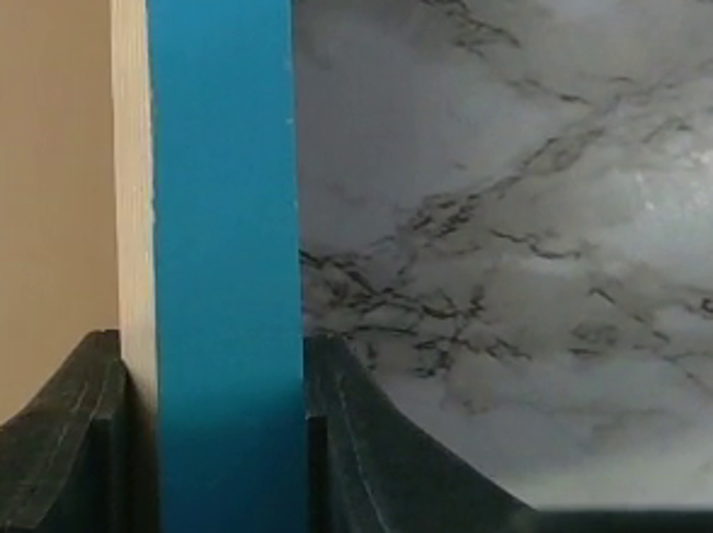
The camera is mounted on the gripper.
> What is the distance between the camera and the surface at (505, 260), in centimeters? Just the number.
32.2
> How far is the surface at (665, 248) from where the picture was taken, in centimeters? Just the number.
30.8
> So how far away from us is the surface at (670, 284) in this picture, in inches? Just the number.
12.1
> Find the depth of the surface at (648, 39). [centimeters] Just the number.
30.7
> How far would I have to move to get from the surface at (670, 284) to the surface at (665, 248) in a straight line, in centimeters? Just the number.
1.1
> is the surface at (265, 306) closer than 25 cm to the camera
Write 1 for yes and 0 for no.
1
